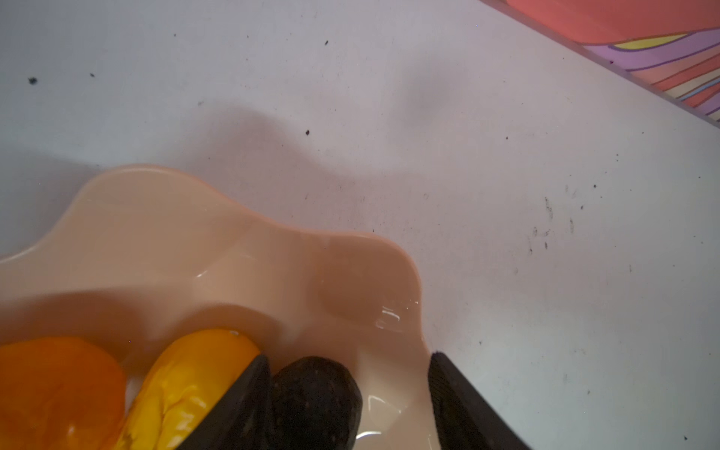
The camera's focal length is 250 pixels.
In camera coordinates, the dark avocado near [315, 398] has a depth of 10.5 centimetres.
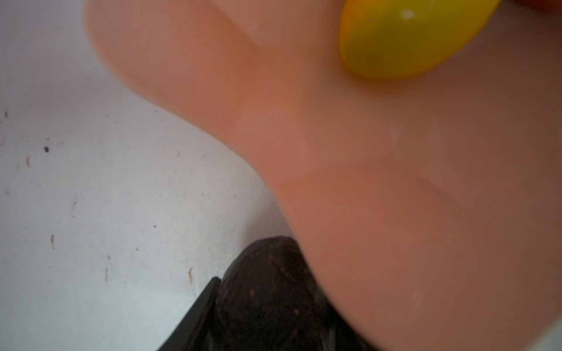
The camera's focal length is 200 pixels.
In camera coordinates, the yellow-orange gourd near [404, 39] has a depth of 6.0 centimetres.
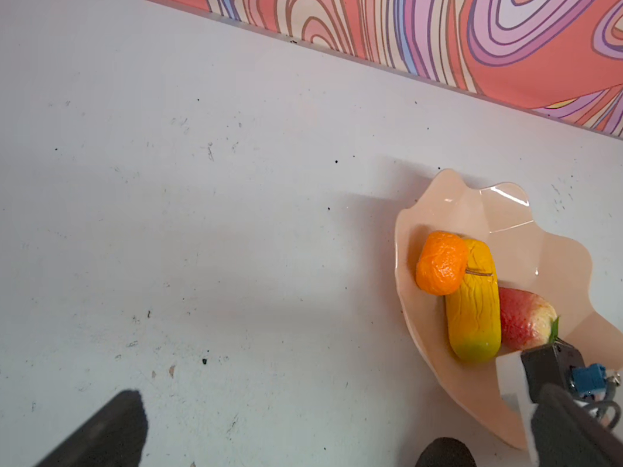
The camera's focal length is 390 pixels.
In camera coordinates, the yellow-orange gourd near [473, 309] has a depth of 36.6 centimetres.
